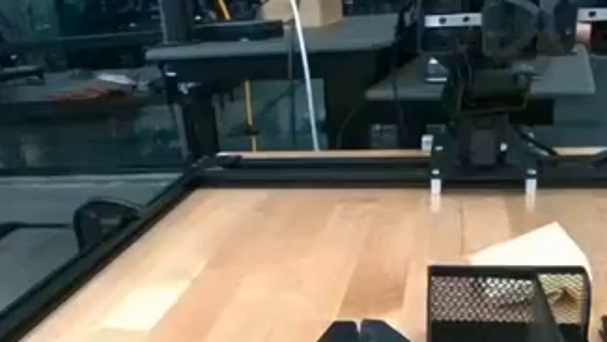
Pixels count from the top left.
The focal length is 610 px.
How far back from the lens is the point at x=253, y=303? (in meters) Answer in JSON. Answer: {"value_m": 0.493}
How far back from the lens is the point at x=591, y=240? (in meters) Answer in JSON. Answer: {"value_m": 0.562}
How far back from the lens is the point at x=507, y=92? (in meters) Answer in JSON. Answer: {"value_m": 0.678}
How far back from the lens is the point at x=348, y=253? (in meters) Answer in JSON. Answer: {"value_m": 0.575}
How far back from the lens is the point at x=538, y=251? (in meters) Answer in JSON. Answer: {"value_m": 0.473}
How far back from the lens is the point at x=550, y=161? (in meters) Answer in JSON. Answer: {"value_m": 0.721}
